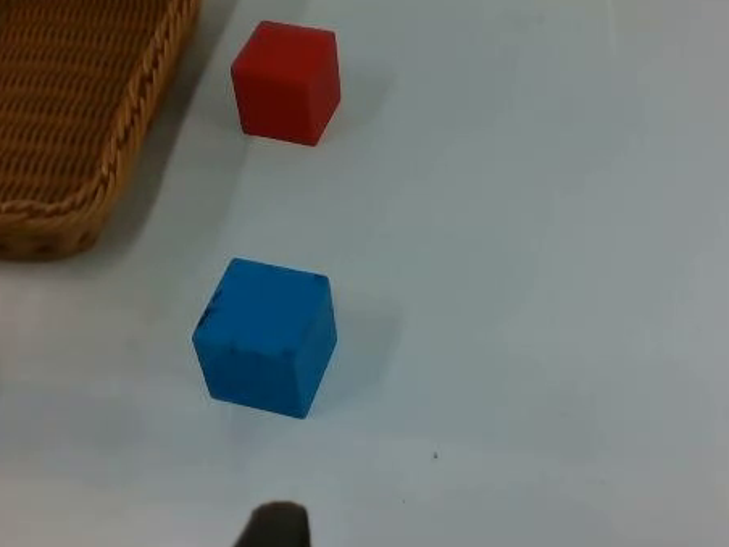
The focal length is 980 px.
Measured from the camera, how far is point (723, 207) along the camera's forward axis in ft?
1.74

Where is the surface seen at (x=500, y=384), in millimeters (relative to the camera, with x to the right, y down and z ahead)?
(64, 53, 462)

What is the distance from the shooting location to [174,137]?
59.7 cm

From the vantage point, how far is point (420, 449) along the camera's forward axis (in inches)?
17.39

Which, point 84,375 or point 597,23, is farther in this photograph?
point 597,23

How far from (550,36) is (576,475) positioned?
0.32 m

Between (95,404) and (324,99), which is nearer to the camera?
(95,404)

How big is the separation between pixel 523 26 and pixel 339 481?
13.82 inches

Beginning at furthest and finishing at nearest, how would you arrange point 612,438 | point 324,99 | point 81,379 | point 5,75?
point 5,75, point 324,99, point 81,379, point 612,438

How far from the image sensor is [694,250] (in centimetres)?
51.0

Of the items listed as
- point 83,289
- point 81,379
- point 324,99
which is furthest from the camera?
point 324,99

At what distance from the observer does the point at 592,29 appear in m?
0.64

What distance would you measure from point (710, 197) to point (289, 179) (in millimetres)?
231

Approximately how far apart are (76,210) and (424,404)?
192 mm

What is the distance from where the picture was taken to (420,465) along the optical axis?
17.17 inches

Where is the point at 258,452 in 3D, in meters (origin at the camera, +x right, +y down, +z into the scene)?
(-0.048, 0.082, 0.446)

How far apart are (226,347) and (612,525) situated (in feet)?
0.59

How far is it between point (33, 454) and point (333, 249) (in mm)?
183

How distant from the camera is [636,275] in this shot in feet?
1.65

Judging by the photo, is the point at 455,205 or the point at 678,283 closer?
the point at 678,283

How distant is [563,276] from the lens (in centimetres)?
50.4

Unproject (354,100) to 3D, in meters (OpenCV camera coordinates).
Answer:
(-0.007, -0.106, 0.610)

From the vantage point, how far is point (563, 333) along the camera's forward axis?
1.573 feet
